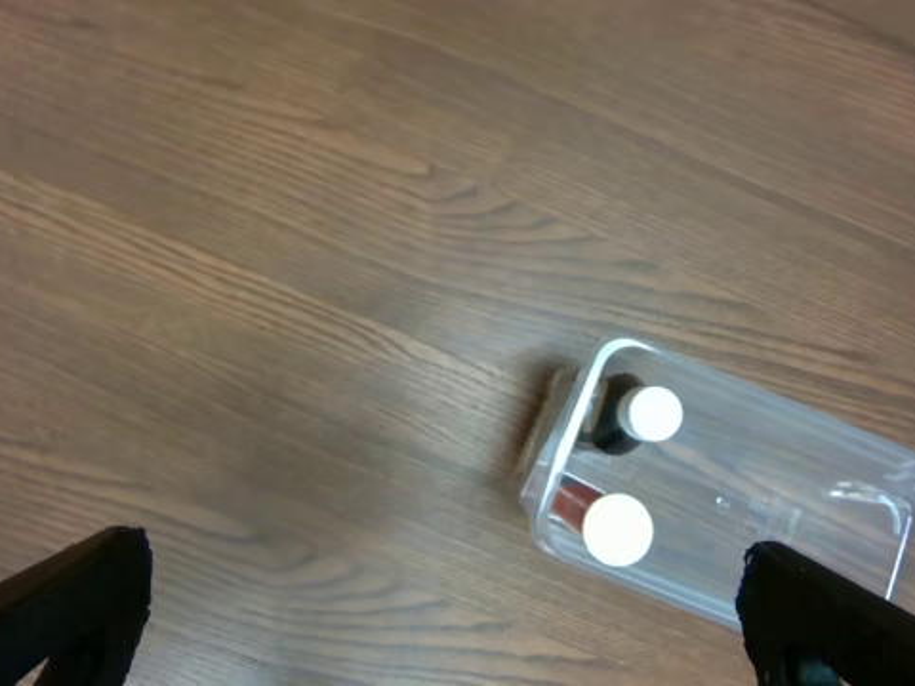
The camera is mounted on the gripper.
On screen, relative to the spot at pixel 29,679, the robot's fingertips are higher.
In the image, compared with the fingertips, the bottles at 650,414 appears higher.
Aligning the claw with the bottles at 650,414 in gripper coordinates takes 4.4 inches to the right and 4.2 inches down.
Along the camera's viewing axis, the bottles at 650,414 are 13.1 inches out.
